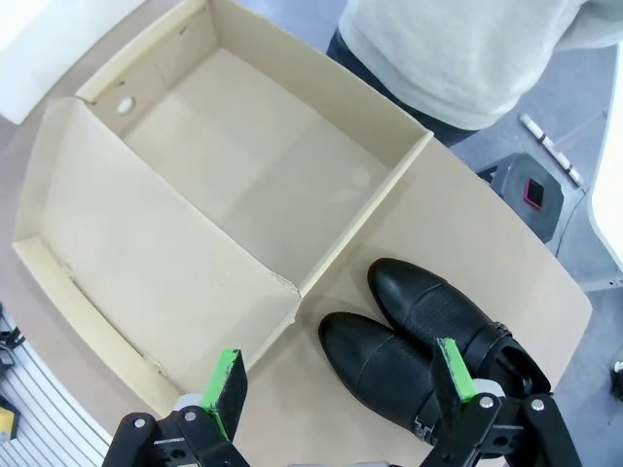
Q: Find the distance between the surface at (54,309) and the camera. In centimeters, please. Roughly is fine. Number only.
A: 38
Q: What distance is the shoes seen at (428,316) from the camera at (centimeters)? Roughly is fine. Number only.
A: 37
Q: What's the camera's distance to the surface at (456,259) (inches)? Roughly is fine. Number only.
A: 17
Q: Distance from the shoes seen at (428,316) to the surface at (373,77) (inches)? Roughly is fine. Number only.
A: 17
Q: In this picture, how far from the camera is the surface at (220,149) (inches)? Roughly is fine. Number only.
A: 17
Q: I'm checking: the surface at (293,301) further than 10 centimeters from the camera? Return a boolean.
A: true
